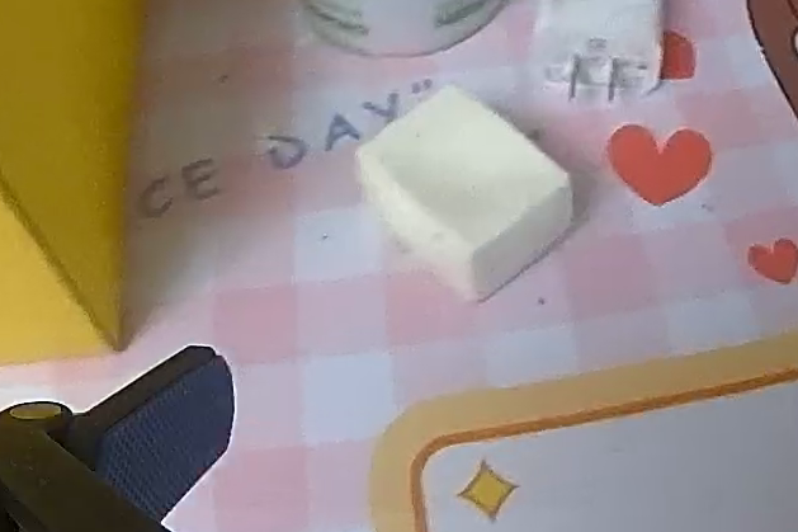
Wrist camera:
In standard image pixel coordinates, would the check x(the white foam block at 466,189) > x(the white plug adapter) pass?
no
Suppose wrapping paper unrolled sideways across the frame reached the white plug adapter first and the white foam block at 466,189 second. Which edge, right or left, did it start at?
right
